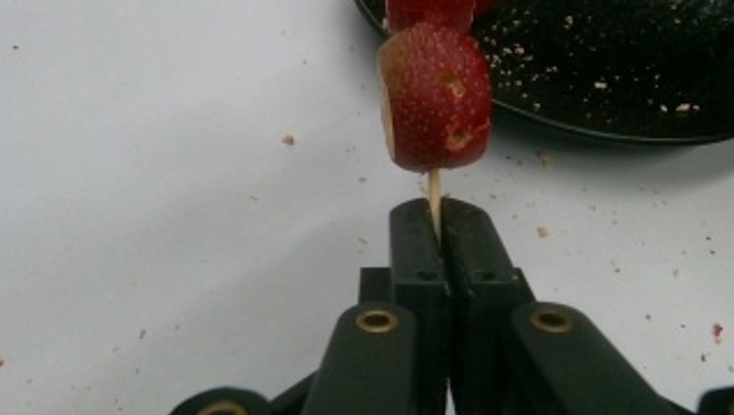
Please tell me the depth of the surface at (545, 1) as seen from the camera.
It's about 0.252 m away.

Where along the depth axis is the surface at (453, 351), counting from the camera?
Depth: 0.082 m.

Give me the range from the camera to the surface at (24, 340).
About 0.135 m from the camera.

